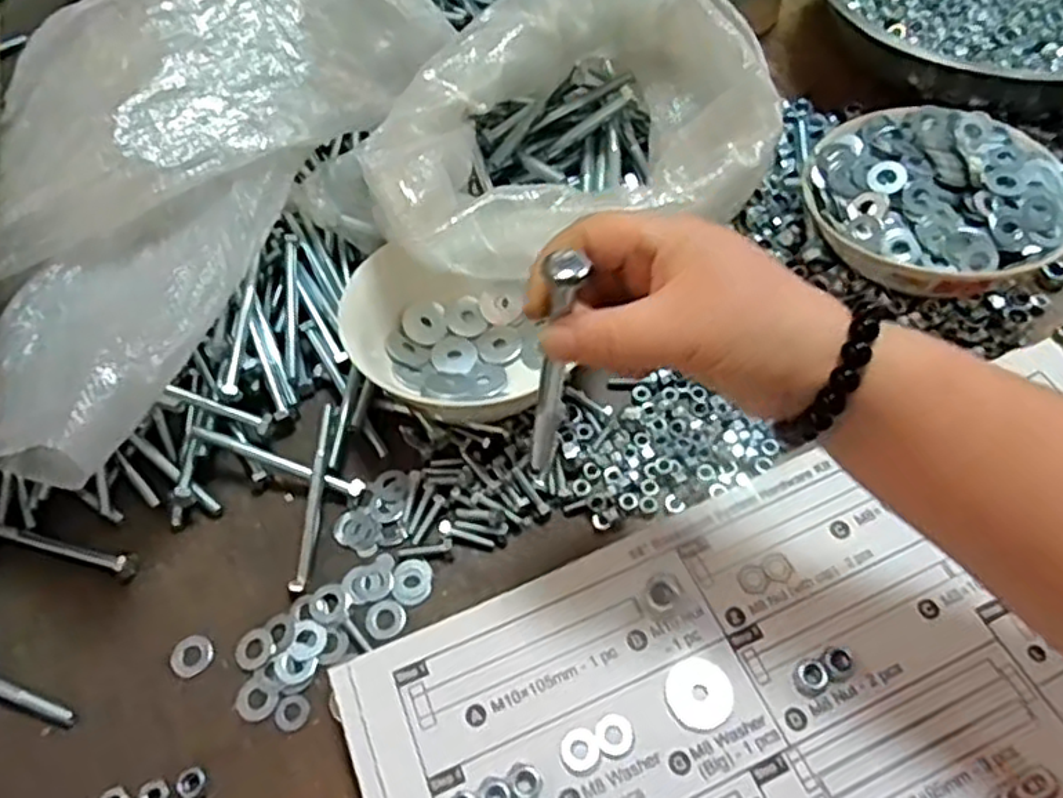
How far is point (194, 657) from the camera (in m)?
0.39
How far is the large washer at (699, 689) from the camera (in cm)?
35.0
